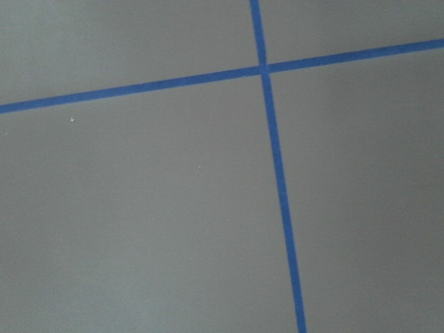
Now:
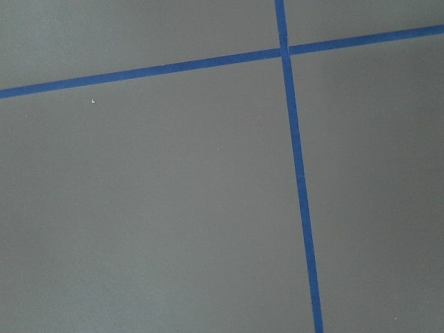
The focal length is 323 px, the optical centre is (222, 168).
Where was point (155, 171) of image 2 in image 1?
[136, 190]
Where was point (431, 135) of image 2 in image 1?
[412, 153]
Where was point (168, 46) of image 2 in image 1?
[146, 64]
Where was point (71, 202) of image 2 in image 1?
[53, 221]
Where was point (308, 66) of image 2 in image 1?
[287, 83]
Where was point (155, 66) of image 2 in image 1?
[134, 85]
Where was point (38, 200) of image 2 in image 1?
[21, 218]
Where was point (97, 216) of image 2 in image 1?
[79, 234]
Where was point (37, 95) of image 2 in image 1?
[16, 114]
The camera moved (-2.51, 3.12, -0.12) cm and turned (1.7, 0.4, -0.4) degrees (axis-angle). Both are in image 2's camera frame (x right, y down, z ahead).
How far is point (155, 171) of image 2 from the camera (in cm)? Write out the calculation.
In image 1: (136, 190)
Lens distortion: small
Without the rotation = (136, 190) rotated by (-1.7, -0.4, 0.4) degrees = (133, 199)
Shift in y = 199 - 171 = 28 px
Pixels from centre = 199 - 168 = 31 px
Depth = (focal length × move down - pixels from centre × move ahead) / shift = (323 × 3.12 - 31 × (-0.12)) / 28 = (1007.76 - (-3.72)) / 28 = 1011.48 / 28 = 36.1 cm
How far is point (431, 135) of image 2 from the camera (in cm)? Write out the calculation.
In image 1: (412, 153)
Lens distortion: small
Without the rotation = (412, 153) rotated by (-1.7, -0.4, 0.4) degrees = (409, 164)
Shift in y = 164 - 135 = 29 px
Pixels from centre = 164 - 168 = -4 px
Depth = (focal length × move down - pixels from centre × move ahead) / shift = (323 × 3.12 - (-4) × (-0.12)) / 29 = (1007.76 - 0.48) / 29 = 1007.28 / 29 = 34.7 cm
